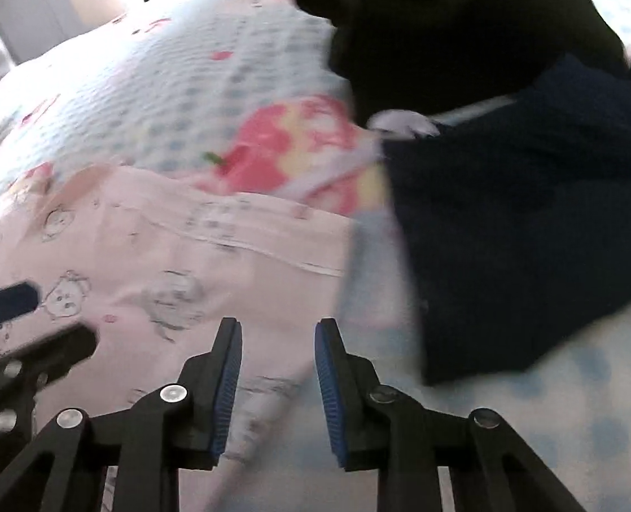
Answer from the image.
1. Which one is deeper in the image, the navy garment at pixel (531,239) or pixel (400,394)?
The navy garment at pixel (531,239).
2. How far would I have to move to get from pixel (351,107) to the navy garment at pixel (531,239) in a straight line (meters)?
~0.169 m.
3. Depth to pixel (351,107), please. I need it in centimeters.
~24.7 cm.
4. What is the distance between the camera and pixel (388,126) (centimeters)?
~20.3 cm.
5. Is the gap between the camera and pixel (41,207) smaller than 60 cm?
Yes.
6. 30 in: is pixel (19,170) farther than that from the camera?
No.
